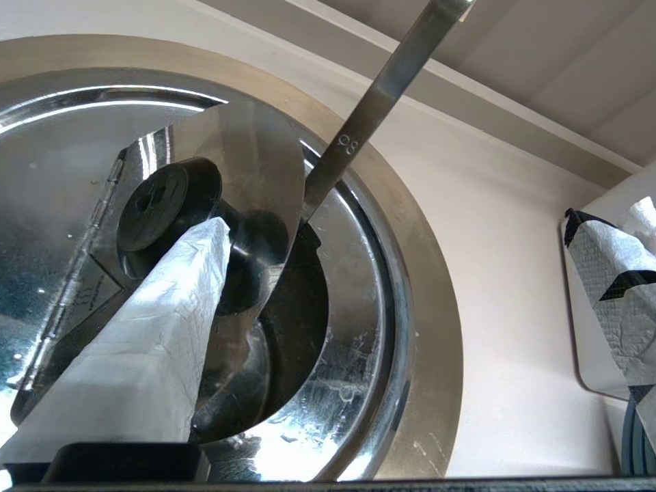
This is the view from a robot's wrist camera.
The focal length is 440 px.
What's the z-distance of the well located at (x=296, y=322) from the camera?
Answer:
229 mm
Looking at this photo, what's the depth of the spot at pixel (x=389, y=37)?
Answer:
304 mm
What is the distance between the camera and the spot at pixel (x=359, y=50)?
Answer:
302 mm
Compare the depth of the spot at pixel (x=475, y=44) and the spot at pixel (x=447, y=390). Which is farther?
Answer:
the spot at pixel (x=475, y=44)
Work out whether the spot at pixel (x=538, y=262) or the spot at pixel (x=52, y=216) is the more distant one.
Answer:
the spot at pixel (x=538, y=262)
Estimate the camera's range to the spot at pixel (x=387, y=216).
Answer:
274 mm
